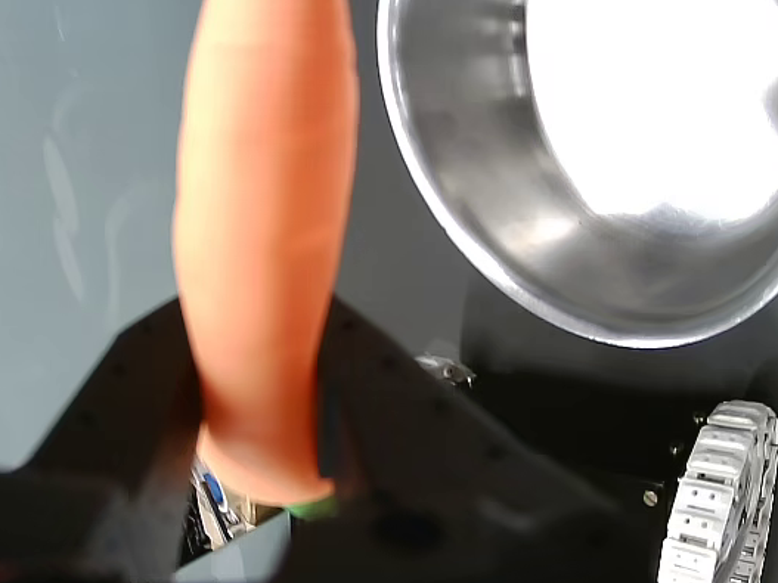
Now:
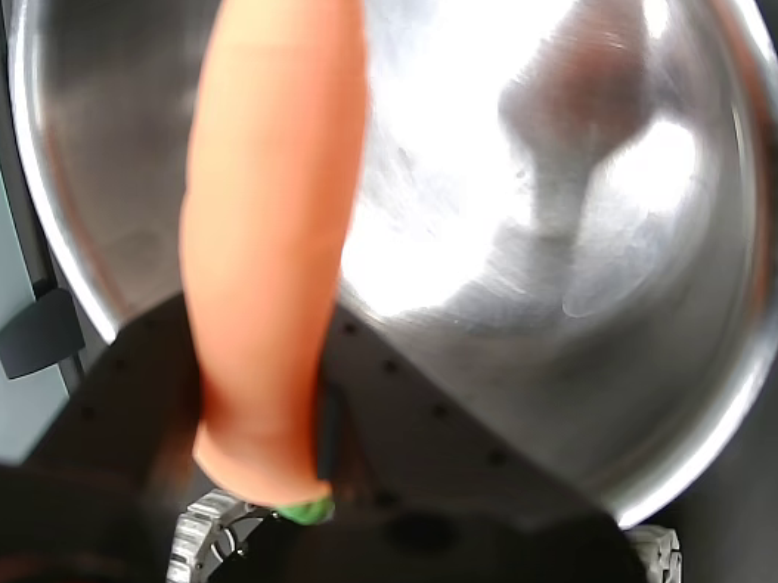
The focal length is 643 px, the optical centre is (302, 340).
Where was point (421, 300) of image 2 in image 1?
[625, 204]
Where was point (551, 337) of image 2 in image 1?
[709, 240]
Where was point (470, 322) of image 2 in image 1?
[656, 224]
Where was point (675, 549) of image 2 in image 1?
[775, 445]
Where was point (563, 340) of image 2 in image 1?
[717, 243]
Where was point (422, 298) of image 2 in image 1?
[626, 203]
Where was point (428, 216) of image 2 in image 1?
[638, 145]
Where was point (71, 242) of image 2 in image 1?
[402, 101]
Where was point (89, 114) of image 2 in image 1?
[426, 20]
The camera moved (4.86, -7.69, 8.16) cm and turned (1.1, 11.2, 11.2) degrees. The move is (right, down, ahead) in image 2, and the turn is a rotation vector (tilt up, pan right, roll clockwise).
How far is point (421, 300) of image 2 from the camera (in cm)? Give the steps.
Same point in image 1: (625, 204)
Lens distortion: too large to triangulate
Depth ≈ 24.0 cm
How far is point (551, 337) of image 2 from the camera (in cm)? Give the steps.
Same point in image 1: (709, 240)
Lens distortion: too large to triangulate
Depth ≈ 21.2 cm
